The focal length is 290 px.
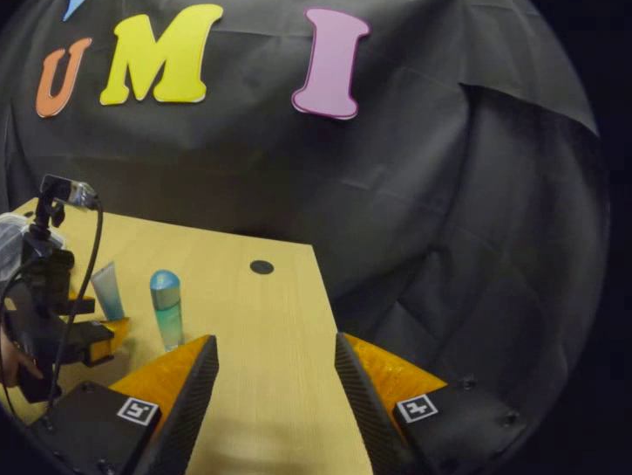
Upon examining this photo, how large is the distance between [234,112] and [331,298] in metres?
0.700

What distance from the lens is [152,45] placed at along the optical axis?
441 mm

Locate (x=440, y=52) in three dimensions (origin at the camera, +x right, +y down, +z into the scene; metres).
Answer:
(0.407, -0.610, 0.583)

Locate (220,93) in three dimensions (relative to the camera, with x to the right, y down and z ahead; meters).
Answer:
(-0.213, -0.380, 0.532)

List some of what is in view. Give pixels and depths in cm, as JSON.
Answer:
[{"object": "tube", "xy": [109, 291], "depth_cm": 28.8}, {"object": "bottle", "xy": [167, 308], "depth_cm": 28.2}]

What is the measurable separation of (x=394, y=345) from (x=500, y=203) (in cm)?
68.0

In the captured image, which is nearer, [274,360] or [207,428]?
[207,428]

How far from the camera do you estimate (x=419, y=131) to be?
27.17 inches

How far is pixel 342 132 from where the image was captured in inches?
24.94

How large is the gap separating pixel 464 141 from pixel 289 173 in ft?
1.868

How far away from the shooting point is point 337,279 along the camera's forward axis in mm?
864

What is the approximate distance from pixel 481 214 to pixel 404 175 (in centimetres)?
27.6

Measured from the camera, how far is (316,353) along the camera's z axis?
1.375 ft

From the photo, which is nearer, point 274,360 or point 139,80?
point 274,360

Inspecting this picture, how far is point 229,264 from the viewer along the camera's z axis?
59.6 centimetres

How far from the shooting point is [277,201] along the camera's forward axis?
701 millimetres

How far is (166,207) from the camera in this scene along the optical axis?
2.204 feet

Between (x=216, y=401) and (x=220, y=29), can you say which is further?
(x=220, y=29)
